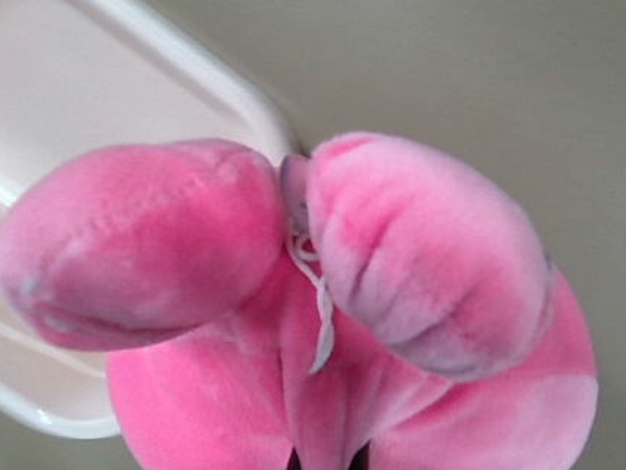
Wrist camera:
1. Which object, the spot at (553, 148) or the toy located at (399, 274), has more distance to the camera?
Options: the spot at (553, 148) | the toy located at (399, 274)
the spot at (553, 148)
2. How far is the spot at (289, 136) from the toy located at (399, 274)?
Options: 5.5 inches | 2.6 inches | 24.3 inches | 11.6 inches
11.6 inches
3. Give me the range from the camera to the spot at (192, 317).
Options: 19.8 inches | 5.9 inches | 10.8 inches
5.9 inches
